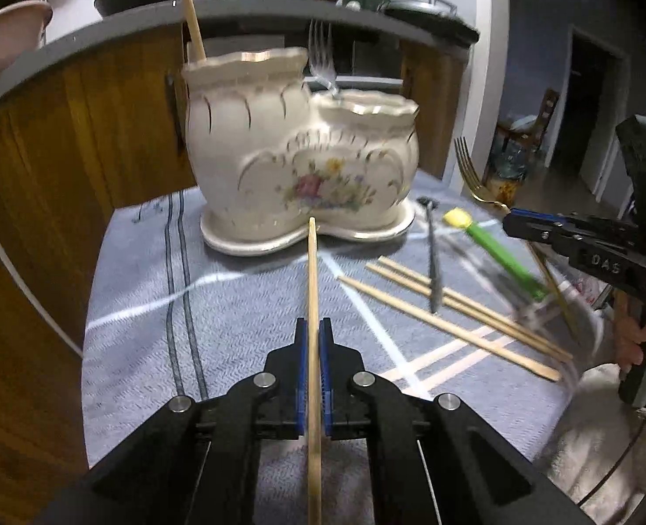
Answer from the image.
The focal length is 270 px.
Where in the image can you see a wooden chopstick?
(313, 290)
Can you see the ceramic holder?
Yes.
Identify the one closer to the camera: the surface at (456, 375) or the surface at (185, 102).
The surface at (456, 375).
